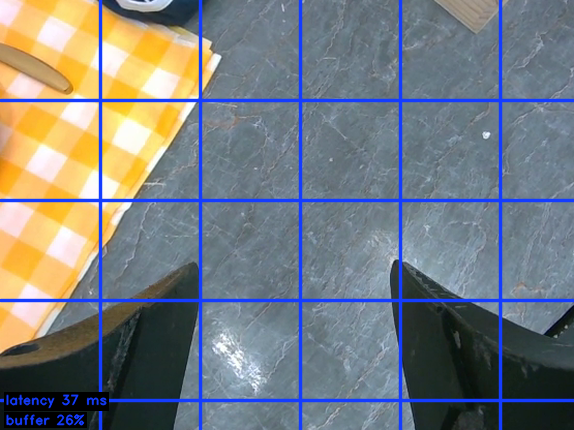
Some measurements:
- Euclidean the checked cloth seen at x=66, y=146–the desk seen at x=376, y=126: 25.7 cm
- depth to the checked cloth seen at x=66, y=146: 33.5 cm
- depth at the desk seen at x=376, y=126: 34.4 cm
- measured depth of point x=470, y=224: 32.9 cm
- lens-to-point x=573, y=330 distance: 31.3 cm
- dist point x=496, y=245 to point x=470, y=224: 2.7 cm
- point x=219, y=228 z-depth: 32.9 cm
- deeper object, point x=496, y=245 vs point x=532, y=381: Point x=496, y=245
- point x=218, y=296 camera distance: 31.9 cm
